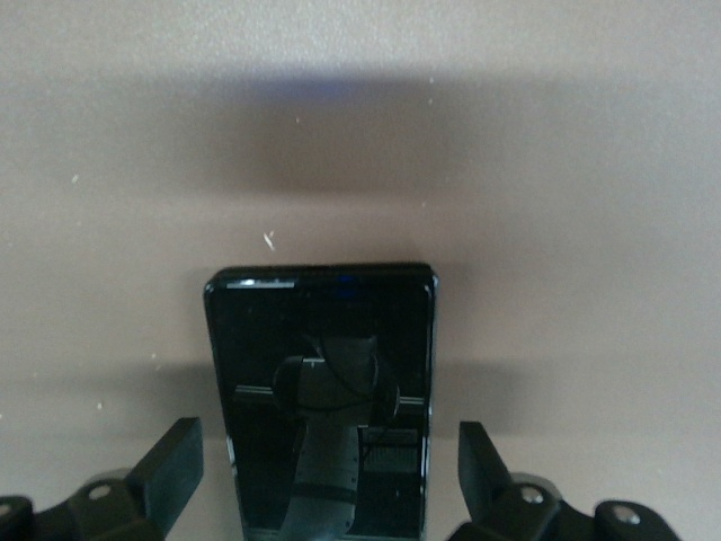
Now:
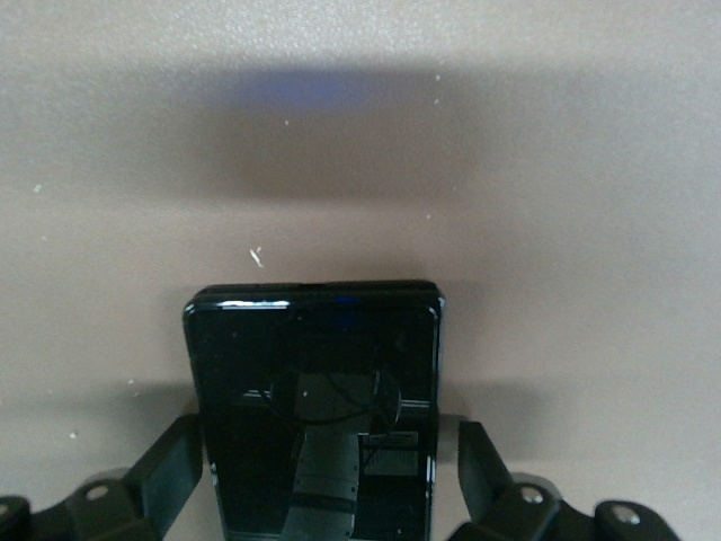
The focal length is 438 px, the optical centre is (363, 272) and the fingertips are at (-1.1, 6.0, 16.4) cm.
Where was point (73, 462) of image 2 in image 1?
[98, 435]
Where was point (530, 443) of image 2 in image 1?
[515, 419]
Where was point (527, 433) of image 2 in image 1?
[513, 409]
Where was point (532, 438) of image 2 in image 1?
[517, 415]
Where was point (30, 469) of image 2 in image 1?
[58, 441]
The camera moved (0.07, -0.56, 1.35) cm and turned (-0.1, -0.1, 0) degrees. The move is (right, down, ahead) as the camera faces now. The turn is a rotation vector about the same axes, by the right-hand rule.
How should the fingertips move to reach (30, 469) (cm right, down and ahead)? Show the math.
Same point in image 1: (58, 441)
Lens distortion: small
With the camera's turn undone = (58, 441) rotated by (0.1, 0.1, 0) degrees = (59, 440)
Shift in x = 59 - 30 = 29 px
Pixels from centre = 59 - 363 = -304 px
Depth = (focal length * move right - pixels from centre * move ahead) / shift = (438 * 0.07 - (-304) * 1.35) / 29 = (30.66 - (-410.4)) / 29 = 441.06 / 29 = 15.2 cm
Right of the camera ≈ -11.7 cm
Down from the camera ≈ 6.9 cm
Offset = (right, down, depth) - fingertips = (-11.7, 6.9, 15.2) - (-1.1, 6.0, 16.4) = (-10.6, 0.9, -1.2) cm
Between the fingers? no
